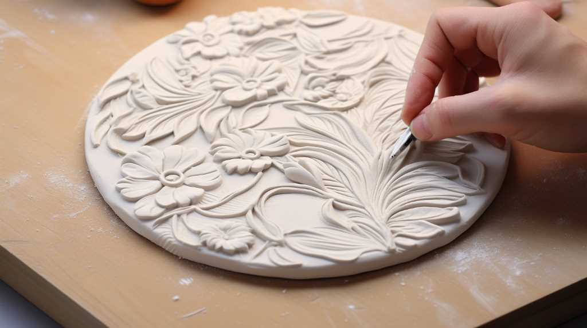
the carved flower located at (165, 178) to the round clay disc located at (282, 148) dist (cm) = 7.5
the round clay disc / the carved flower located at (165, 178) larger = round clay disc
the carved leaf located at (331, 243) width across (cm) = 1.9
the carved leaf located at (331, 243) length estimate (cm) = 5.8
